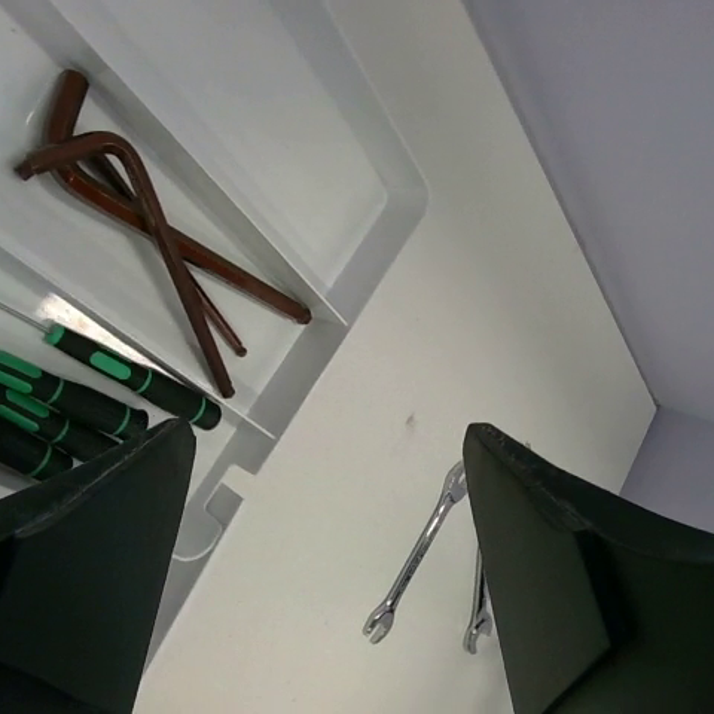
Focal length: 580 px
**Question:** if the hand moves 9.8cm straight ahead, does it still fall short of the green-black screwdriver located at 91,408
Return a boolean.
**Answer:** false

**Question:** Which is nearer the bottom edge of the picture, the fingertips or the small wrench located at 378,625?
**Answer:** the small wrench located at 378,625

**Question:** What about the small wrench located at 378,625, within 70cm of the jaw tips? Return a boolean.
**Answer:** true

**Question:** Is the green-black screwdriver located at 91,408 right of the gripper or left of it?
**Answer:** left

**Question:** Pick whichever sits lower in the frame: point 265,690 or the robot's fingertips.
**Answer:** point 265,690

